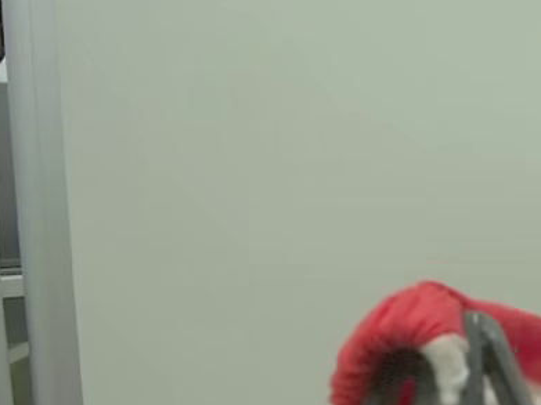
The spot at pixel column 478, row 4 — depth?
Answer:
about 34.2 inches
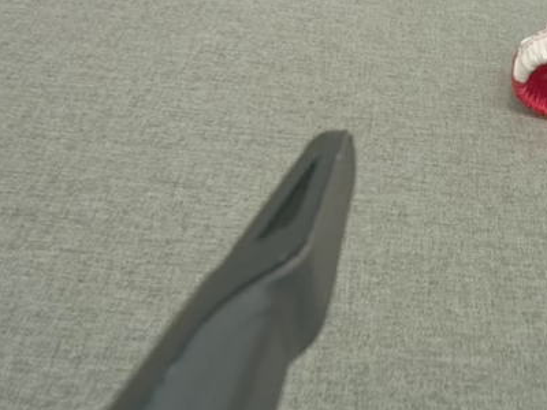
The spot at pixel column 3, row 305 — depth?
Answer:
about 8.0 inches
